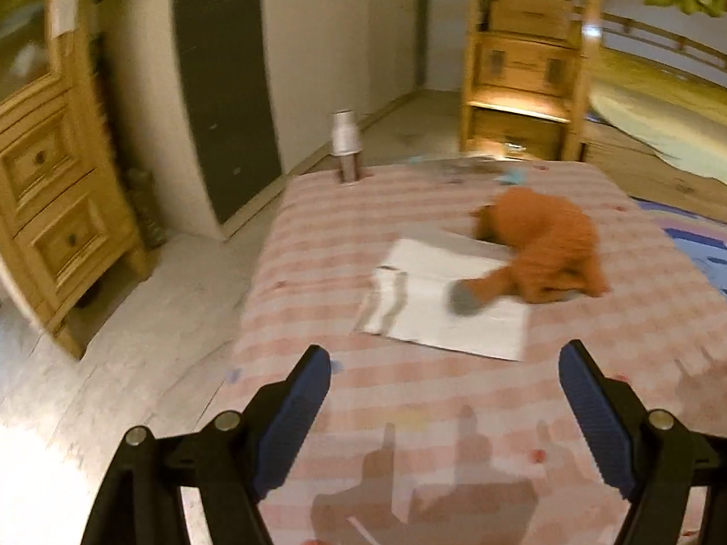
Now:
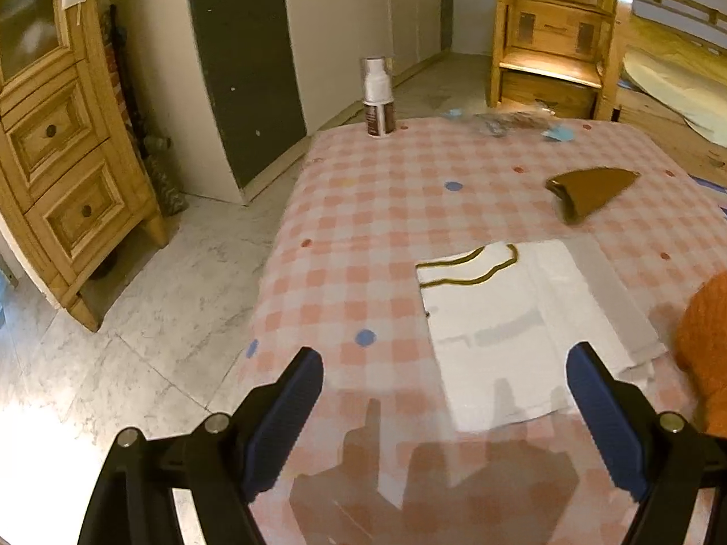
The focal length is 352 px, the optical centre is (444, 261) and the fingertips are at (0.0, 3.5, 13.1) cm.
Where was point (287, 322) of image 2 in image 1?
[262, 353]
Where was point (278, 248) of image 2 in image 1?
[256, 287]
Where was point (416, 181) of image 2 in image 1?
[379, 227]
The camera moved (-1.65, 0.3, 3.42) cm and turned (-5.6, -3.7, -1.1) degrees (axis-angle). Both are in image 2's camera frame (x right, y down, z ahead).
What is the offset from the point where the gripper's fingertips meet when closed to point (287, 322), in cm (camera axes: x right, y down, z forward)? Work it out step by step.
Same point in image 1: (262, 353)
Lens distortion: too large to triangulate
Depth ≈ 20.2 cm
Right of the camera ≈ -9.8 cm
Down from the camera ≈ 3.8 cm
From the fingertips = (right, down, depth) - fingertips = (-9.8, 3.8, 20.2) - (0.0, 3.5, 13.1) = (-9.8, 0.3, 7.1) cm
Between the fingers? no
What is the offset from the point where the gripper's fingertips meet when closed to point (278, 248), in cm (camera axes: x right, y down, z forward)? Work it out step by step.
Same point in image 1: (256, 287)
Lens distortion: too large to triangulate
Depth ≈ 26.1 cm
Right of the camera ≈ -13.3 cm
Down from the camera ≈ -1.1 cm
From the fingertips = (right, down, depth) - fingertips = (-13.3, -1.1, 26.1) - (0.0, 3.5, 13.1) = (-13.3, -4.6, 13.0) cm
Between the fingers? no
